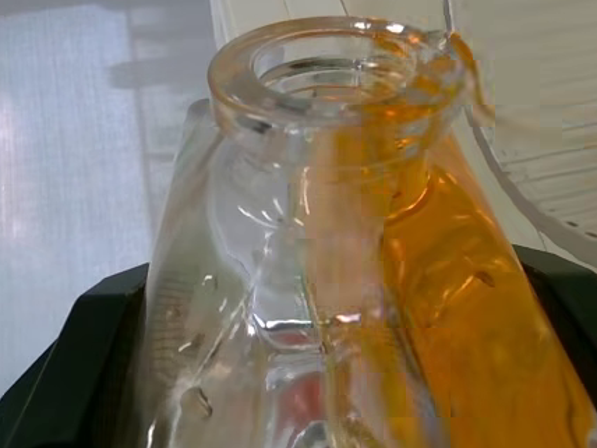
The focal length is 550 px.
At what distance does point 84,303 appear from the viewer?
0.236 feet

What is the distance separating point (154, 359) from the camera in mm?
70

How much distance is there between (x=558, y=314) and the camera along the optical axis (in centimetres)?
7.3

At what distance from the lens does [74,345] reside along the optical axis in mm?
66

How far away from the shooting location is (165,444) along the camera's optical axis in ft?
0.214

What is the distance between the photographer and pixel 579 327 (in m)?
0.070

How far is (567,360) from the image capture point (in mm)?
70

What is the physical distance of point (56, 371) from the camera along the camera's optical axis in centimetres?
6.3

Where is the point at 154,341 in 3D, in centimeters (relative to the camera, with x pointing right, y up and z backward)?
(-1.9, -1.5, -7.2)

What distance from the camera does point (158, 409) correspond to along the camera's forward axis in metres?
0.067
